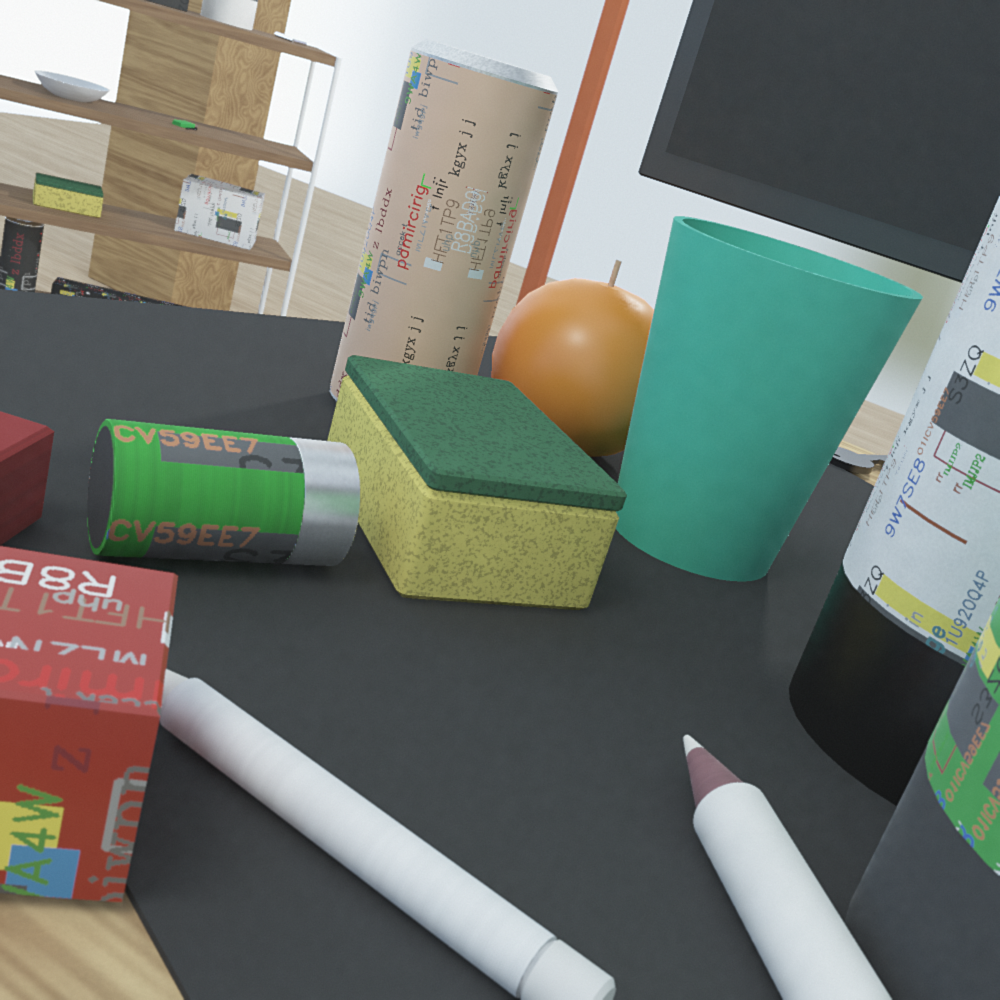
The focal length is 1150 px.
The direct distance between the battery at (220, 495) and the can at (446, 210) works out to 16 centimeters.
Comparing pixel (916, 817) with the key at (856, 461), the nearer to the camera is pixel (916, 817).
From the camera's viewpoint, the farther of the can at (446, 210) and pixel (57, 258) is pixel (57, 258).
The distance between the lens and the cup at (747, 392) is 35 centimeters.
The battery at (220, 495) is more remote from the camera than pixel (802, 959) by 8 centimeters.
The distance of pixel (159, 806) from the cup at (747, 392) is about 22 centimeters.
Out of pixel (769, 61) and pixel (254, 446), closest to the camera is pixel (254, 446).
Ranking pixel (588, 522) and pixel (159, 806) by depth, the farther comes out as pixel (588, 522).
